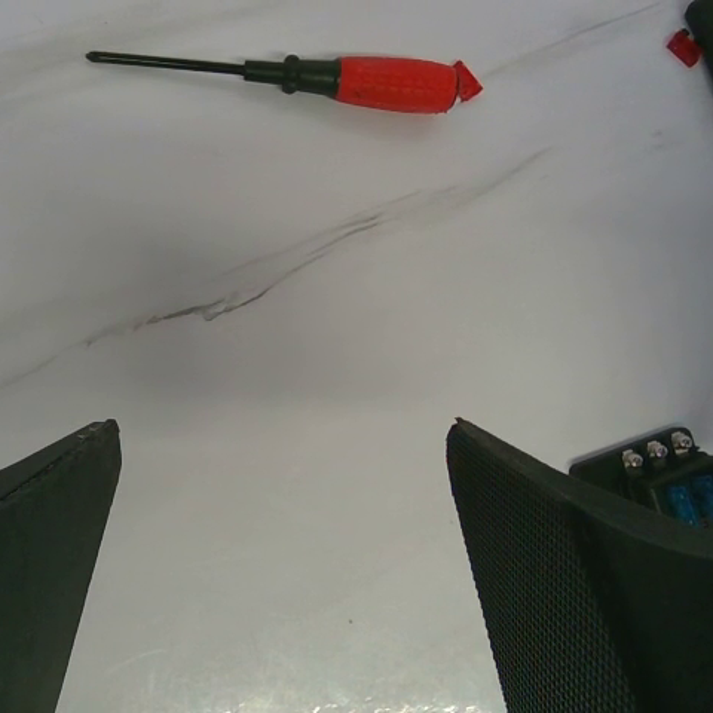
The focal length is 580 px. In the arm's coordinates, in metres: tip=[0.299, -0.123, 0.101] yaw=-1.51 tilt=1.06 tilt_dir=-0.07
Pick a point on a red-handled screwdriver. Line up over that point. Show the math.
Red-handled screwdriver: pixel (406, 85)
Going straight down, the gripper lands at: (215, 438)
Offset right in the picture ≈ 0.080 m
Offset up in the picture ≈ 0.157 m
Picture right, in the arm's axes = (cos(yaw), sin(yaw)) = (cos(-1.51), sin(-1.51)) = (0.061, -0.998)
Picture up, in the arm's axes = (-sin(yaw), cos(yaw)) = (0.998, 0.061)
Move = offset right × picture right + offset up × picture up = 0.080 × (0.061, -0.998) + 0.157 × (0.998, 0.061) = (0.162, -0.070) m
New position = tip + move = (0.299, -0.123) + (0.162, -0.070) = (0.461, -0.193) m
Distance to move = √(0.162² + (-0.070)²) = 0.176 m
Already lined up (within 0.02 m)? 0.176 ≥ 0.02, so no
